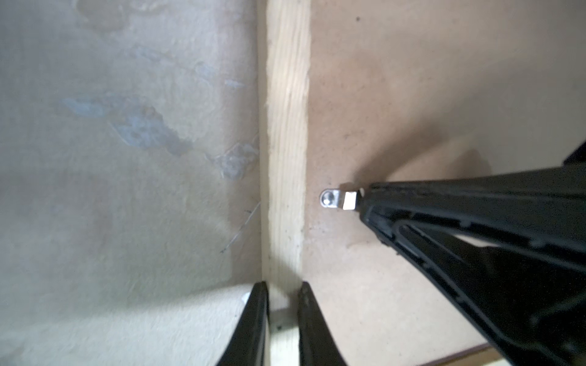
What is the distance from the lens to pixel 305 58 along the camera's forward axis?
6.8 centimetres

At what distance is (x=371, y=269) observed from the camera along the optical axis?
117mm

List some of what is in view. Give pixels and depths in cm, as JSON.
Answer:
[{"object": "board", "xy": [428, 79], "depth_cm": 9.3}, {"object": "table", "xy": [127, 190], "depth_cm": 8.1}]

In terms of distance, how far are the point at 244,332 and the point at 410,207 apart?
7.0 cm

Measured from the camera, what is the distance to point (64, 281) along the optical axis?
84mm

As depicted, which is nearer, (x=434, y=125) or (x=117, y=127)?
(x=117, y=127)

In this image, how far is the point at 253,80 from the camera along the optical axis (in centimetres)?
8.1

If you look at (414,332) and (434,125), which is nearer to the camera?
(434,125)

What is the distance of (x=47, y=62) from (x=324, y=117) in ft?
0.319

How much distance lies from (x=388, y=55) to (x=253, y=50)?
5.7 cm

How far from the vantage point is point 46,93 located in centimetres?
6.8

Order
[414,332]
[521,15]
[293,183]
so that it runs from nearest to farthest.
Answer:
[293,183] → [521,15] → [414,332]

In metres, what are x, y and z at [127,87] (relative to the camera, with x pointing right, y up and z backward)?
(-0.055, 0.030, -0.073)

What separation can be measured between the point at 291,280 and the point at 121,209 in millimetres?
73

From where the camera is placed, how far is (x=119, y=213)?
0.082 meters

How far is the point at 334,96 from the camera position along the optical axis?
8.5 centimetres

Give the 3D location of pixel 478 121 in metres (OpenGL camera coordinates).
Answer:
(0.101, 0.027, -0.105)

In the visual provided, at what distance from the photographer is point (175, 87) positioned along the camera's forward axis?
0.076m
